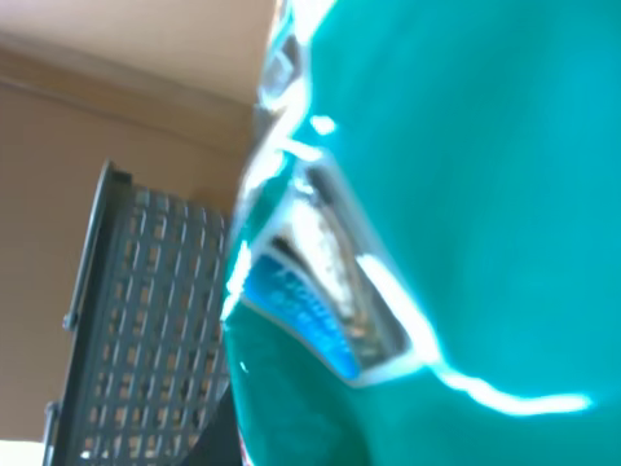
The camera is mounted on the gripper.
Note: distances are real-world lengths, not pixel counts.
the spot at <148, 202> ↔ the spot at <119, 35> distance: 17.0 in
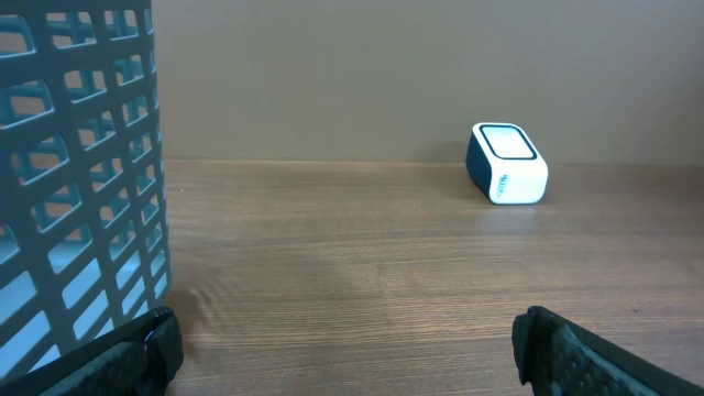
the spot at <607, 175> ↔ the spot at <318, 25> distance: 22.3 in
